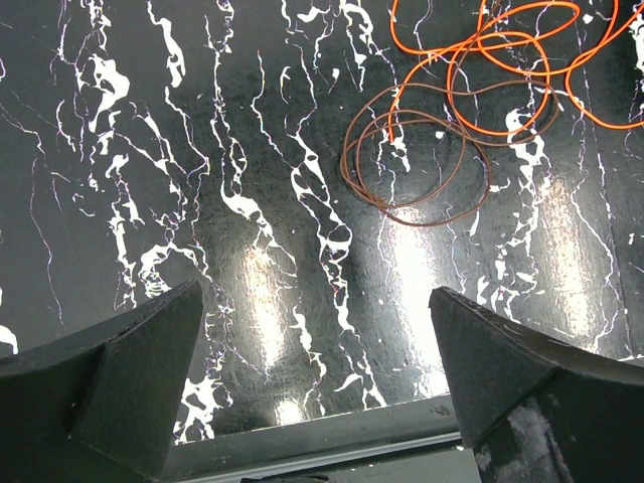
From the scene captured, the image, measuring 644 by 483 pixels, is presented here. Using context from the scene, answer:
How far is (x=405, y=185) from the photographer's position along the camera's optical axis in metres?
0.295

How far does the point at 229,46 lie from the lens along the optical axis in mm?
295

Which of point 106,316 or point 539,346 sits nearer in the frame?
point 539,346

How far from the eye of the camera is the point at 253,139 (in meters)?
0.298

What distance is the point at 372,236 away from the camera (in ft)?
0.977

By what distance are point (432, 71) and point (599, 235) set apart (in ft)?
0.576

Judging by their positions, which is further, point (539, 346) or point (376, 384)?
point (376, 384)

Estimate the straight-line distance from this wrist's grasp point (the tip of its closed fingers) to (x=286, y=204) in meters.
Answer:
0.160

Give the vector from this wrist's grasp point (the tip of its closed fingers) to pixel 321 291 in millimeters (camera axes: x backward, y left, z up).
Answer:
(-152, 0, -16)

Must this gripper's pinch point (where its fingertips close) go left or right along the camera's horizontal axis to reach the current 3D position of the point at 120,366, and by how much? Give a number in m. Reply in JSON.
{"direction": "left", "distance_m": 0.043}

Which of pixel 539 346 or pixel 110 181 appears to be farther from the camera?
pixel 110 181

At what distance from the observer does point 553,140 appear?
290 mm

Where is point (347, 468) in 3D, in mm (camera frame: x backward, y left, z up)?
(-307, -19, -176)

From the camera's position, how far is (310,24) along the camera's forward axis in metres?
0.293

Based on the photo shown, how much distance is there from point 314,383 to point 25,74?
329 mm

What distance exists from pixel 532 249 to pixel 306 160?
0.602 feet

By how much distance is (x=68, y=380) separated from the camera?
0.223 feet

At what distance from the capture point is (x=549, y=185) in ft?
0.956

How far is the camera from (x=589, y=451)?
0.067 m

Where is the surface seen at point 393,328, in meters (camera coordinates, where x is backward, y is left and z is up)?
(-0.300, -0.054, -0.064)

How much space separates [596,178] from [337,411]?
264 millimetres

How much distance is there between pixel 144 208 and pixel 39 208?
8.5 centimetres

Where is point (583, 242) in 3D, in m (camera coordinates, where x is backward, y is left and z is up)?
(-0.292, -0.195, 0.002)

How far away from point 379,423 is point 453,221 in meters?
0.167

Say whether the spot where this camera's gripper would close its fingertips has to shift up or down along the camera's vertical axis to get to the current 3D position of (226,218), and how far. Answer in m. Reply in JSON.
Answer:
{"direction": "up", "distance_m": 0.040}
